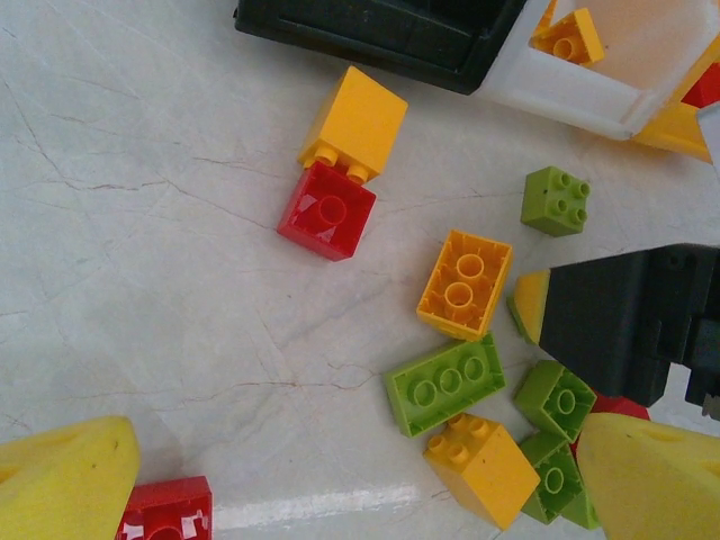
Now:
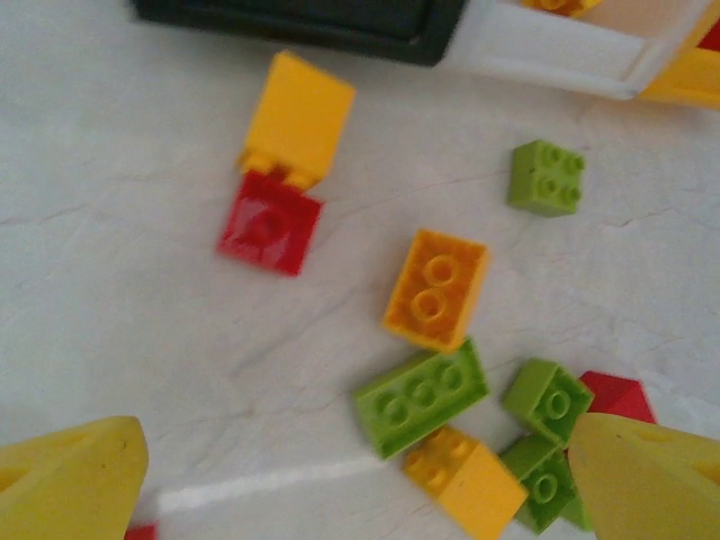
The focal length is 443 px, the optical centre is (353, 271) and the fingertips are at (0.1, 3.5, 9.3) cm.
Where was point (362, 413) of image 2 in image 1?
[394, 392]
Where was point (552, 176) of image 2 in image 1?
[562, 198]
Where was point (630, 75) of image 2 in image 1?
[628, 119]
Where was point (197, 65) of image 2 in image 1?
[273, 75]
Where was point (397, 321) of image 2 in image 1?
[429, 309]
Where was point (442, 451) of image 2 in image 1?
[464, 434]
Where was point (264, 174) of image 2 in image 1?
[329, 166]
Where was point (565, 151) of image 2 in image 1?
[573, 178]
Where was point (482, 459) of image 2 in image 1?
[501, 440]
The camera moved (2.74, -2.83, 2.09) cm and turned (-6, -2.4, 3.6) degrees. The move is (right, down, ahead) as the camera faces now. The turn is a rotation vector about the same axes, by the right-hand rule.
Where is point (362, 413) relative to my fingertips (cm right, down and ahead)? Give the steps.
Same point in image 1: (394, 392)
Lens distortion: small
Without the rotation = (394, 392) rotated by (6, 2.4, -3.6) degrees = (418, 341)
Disparity in y = 341 − 413 = -72 px
Pixels from centre = 341 − 271 = 70 px
Depth = (focal length × move down − pixels from centre × move ahead) / disparity = (443 × (-2.83) − 70 × 2.09) / (-72) = (-1253.69 − 146.3) / (-72) = -1399.99 / (-72) = 19.4 cm
Right of the camera = (x − centre x) × depth / focal length = (362 − 353) × 19.4 / 443 = 0.4 cm
Down from the camera = (y − centre y) × depth / focal length = (413 − 271) × 19.4 / 443 = 6.2 cm
From the fingertips = (right, down, depth) − fingertips = (0.4, 6.2, 19.4) − (0.1, 3.5, 9.3) = (0.3, 2.7, 10.1) cm
Between the fingers? no
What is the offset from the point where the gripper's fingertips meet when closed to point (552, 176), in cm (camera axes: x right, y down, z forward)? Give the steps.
Same point in image 1: (562, 198)
Lens distortion: small
Without the rotation = (562, 198) rotated by (6, 2.4, -3.6) degrees = (584, 133)
Disparity in y = 133 − 176 = -43 px
Pixels from centre = 133 − 271 = -138 px
Depth = (focal length × move down − pixels from centre × move ahead) / disparity = (443 × (-2.83) − (-138) × 2.09) / (-43) = (-1253.69 − (-288.42)) / (-43) = -965.27 / (-43) = 22.4 cm
Right of the camera = (x − centre x) × depth / focal length = (552 − 353) × 22.4 / 443 = 10.1 cm
Down from the camera = (y − centre y) × depth / focal length = (176 − 271) × 22.4 / 443 = -4.8 cm
From the fingertips = (right, down, depth) − fingertips = (10.1, -4.8, 22.4) − (0.1, 3.5, 9.3) = (10.0, -8.3, 13.1) cm
Between the fingers? no
